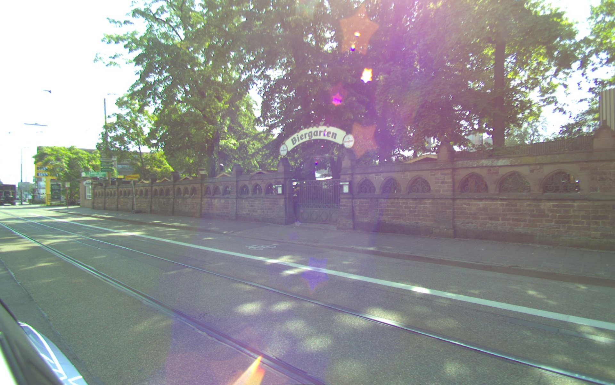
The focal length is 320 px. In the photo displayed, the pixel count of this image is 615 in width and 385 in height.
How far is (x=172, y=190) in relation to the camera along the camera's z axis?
21130 mm

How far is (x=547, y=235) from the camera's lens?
7.84 metres

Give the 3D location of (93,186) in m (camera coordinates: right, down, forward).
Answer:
(-21.60, -0.47, 33.00)

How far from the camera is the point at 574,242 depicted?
296 inches

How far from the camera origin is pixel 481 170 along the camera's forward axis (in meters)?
8.81

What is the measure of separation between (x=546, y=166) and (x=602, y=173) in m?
1.01

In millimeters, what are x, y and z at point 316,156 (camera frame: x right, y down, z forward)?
(591, -1502, 14057)

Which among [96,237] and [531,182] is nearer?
[531,182]

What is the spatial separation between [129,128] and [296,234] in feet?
76.6

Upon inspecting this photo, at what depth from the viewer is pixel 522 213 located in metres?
8.18

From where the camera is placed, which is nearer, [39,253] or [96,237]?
[39,253]

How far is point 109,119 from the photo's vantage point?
29.2 meters

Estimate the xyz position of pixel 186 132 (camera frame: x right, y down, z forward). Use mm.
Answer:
(-8891, -4343, 24437)

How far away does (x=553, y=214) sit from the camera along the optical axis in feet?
25.5

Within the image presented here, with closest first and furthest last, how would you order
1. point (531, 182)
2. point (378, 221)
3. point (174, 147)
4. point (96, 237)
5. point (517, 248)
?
point (517, 248)
point (531, 182)
point (378, 221)
point (96, 237)
point (174, 147)

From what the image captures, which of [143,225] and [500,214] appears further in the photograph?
[143,225]

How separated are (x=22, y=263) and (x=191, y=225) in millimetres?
8789

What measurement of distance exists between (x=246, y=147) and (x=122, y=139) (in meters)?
11.4

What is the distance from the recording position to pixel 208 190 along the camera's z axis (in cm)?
1873

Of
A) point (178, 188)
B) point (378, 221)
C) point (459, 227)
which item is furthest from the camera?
point (178, 188)

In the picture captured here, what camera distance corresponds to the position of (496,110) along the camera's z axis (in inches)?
468

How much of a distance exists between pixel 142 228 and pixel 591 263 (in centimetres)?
1668

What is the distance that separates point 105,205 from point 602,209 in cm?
3448
